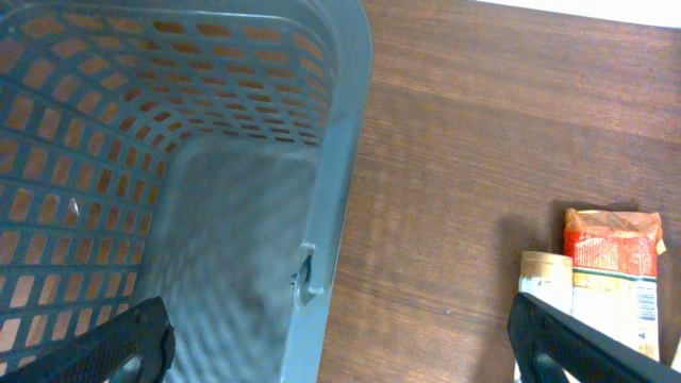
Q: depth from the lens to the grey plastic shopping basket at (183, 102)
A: Roughly 35.5 cm.
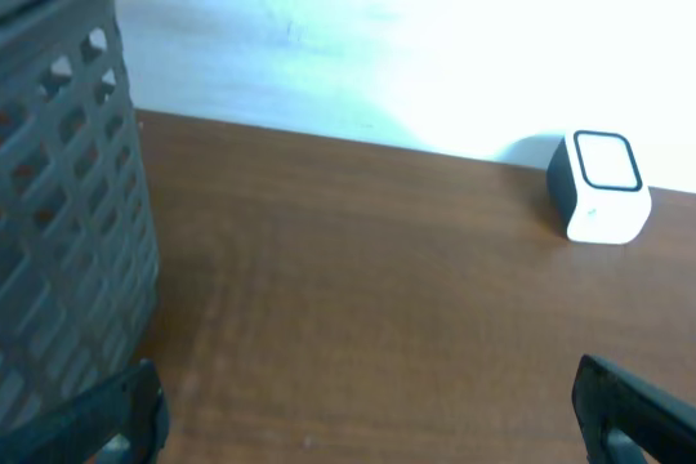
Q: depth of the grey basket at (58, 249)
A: Roughly 20.5 cm.
